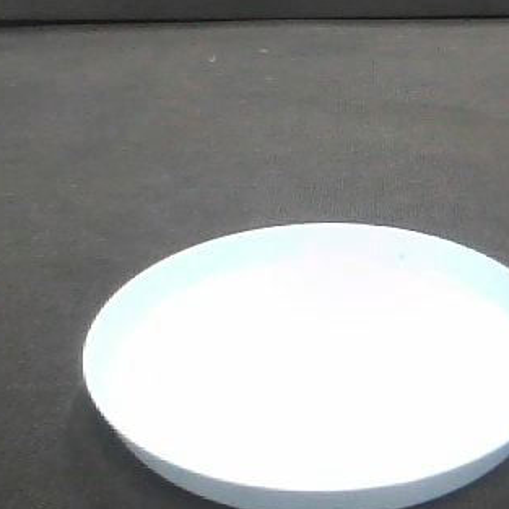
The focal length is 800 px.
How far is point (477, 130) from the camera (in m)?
0.606
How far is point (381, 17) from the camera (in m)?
1.006
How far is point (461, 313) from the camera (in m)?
0.358
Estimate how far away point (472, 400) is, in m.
0.299
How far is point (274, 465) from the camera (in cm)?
26.8
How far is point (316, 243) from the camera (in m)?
0.398
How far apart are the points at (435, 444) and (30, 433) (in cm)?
14.5
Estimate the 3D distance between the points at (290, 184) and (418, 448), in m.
0.269
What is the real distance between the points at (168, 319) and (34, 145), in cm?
30.4
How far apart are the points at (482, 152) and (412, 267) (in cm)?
20.1
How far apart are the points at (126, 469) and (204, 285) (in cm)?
11.6
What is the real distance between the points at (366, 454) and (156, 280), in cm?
13.5
